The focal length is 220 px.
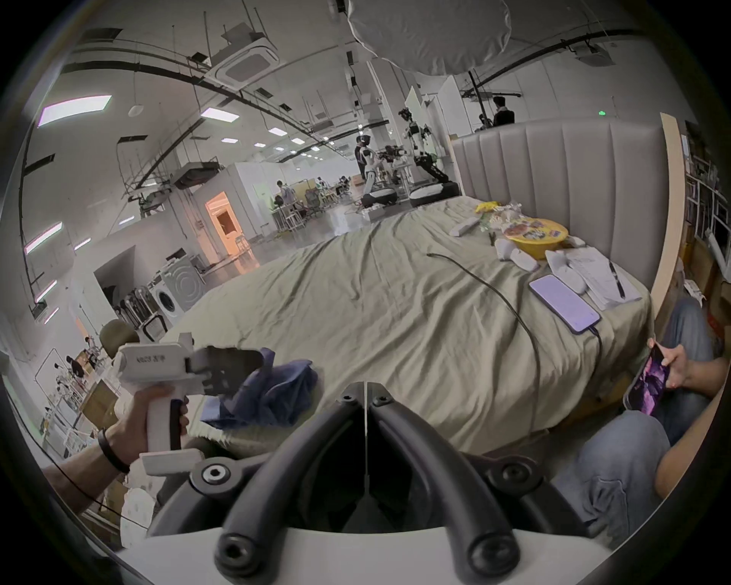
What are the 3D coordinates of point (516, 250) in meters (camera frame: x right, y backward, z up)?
(0.372, -0.442, 0.104)

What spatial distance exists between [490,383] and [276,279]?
0.899 m

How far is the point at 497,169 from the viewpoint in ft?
2.226

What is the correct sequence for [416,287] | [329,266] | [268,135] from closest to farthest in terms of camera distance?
[416,287] → [329,266] → [268,135]

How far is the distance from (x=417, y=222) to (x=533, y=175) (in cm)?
53.8

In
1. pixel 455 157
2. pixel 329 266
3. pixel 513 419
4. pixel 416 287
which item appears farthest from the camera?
pixel 455 157

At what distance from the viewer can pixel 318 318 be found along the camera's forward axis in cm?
54.0

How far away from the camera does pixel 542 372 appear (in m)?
0.226

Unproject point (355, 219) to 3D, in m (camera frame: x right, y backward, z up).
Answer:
(-0.206, -4.136, 1.453)

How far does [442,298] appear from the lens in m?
0.442

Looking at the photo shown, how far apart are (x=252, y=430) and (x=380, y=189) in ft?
14.287

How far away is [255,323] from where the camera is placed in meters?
0.632

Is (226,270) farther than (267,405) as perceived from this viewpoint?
Yes

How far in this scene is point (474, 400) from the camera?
243 mm

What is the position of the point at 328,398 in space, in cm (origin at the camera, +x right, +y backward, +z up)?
(-6.2, -32.5, -17.4)

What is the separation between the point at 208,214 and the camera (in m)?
5.934

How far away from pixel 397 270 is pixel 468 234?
0.968 ft

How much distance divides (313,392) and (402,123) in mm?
6167

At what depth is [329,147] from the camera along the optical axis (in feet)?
19.273

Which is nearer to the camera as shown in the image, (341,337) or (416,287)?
(341,337)

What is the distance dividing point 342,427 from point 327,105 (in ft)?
27.595

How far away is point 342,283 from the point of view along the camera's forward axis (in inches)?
25.97

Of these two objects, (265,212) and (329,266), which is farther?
(265,212)
